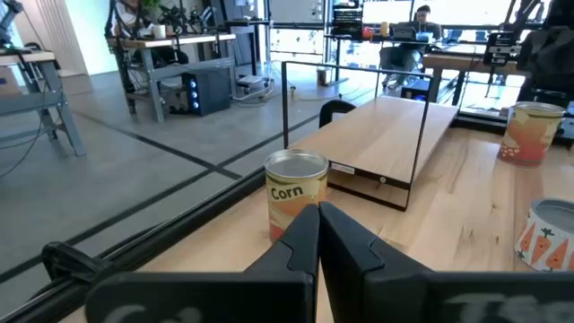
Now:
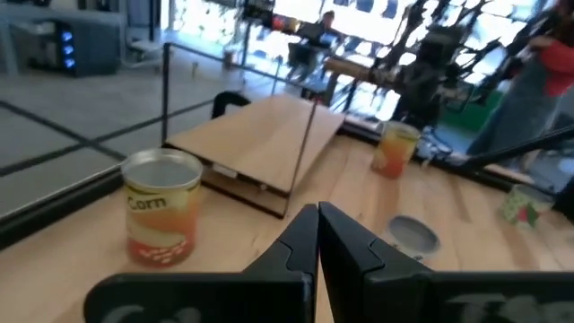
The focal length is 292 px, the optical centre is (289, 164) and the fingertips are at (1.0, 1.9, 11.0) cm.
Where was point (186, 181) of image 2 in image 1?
[318, 171]
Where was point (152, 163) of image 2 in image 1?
[286, 161]
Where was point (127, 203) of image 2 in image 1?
[271, 194]
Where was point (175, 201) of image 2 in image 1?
[309, 189]
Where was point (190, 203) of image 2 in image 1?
[320, 193]
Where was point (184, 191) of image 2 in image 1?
[316, 180]
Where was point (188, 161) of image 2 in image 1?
[315, 156]
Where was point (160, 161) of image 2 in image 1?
[292, 158]
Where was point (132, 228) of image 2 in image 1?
[275, 216]
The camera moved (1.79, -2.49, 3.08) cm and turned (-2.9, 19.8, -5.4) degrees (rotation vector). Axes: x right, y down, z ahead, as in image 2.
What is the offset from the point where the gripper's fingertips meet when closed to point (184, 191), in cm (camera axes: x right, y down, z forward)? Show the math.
Match in image 1: (316, 180)
Lens distortion: small
With the camera's turn undone = (316, 180) rotated by (2.9, -19.8, 5.4) degrees = (213, 163)
Shift in x = 213 - 184 = 29 px
Pixels from centre = 213 - 289 = -76 px
Depth = (focal length * move right - pixels from centre * move ahead) / shift = (292 * 1.79 - (-76) * 3.08) / 29 = (522.68 - (-234.08)) / 29 = 756.76 / 29 = 26.1 cm
Right of the camera = (x - centre x) * depth / focal length = (184 - 289) * 26.1 / 292 = -9.4 cm
Down from the camera = (y - centre y) * depth / focal length = (191 - 164) * 26.1 / 292 = 2.4 cm
Offset = (right, down, depth) - fingertips = (-9.4, 2.4, 26.1) - (1.0, 1.9, 11.0) = (-10.4, 0.5, 15.1) cm
Between the fingers? no
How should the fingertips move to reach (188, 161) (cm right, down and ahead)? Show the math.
Match in image 1: (315, 156)
Lens distortion: small
With the camera's turn undone = (315, 156) rotated by (2.9, -19.8, 5.4) degrees = (214, 138)
Shift in x = 214 - 188 = 26 px
Pixels from centre = 214 - 289 = -75 px
Depth = (focal length * move right - pixels from centre * move ahead) / shift = (292 * 1.79 - (-75) * 3.08) / 26 = (522.68 - (-231)) / 26 = 753.68 / 26 = 29.0 cm
Right of the camera = (x - centre x) * depth / focal length = (188 - 289) * 29.0 / 292 = -10.0 cm
Down from the camera = (y - centre y) * depth / focal length = (161 - 164) * 29.0 / 292 = -0.3 cm
Offset = (right, down, depth) - fingertips = (-10.0, -0.3, 29.0) - (1.0, 1.9, 11.0) = (-11.0, -2.2, 18.0) cm
Between the fingers? no
